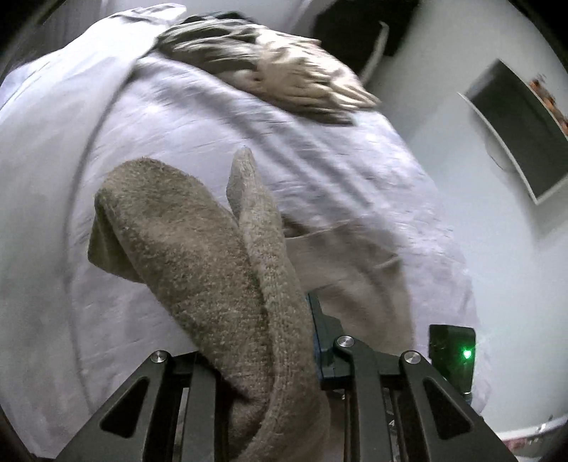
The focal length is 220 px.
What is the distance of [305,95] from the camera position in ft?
1.310

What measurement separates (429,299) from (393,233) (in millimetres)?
148

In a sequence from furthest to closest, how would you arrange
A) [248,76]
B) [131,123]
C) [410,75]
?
1. [410,75]
2. [248,76]
3. [131,123]

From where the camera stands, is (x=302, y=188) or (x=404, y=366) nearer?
(x=404, y=366)

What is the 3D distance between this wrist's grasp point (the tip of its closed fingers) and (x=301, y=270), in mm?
134

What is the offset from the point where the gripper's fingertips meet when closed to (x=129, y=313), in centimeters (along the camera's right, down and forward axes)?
(-16.1, 4.0, 4.3)

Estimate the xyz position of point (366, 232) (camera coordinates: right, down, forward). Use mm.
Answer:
(126, -13, 326)

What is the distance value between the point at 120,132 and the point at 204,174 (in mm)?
175

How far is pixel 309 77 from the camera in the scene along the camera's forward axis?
398 millimetres

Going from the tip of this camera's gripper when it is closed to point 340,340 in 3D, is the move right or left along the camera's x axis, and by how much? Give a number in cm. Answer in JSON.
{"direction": "right", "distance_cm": 2.3}

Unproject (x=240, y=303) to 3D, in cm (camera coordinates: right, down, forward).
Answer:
(-1.5, 2.1, 7.2)

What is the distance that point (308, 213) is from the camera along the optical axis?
29.8 cm

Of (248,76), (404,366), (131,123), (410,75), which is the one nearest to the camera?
(404,366)

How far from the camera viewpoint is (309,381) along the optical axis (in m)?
0.065

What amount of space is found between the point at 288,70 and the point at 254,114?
163 millimetres

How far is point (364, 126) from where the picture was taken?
0.500m

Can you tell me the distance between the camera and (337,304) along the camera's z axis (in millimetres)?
267

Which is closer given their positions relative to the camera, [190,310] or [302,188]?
[190,310]

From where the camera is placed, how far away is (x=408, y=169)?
0.473m

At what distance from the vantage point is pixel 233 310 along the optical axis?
69mm

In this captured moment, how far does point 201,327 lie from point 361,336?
25.7 cm

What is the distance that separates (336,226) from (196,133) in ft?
0.825

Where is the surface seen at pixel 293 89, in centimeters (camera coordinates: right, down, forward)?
(1.6, -31.3, 37.3)

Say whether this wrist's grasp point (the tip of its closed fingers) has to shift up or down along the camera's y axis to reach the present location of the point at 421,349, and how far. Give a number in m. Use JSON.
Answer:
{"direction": "down", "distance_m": 0.152}

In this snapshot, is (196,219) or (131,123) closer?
(196,219)

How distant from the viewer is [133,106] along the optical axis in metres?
0.260

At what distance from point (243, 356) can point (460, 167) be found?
134.4cm
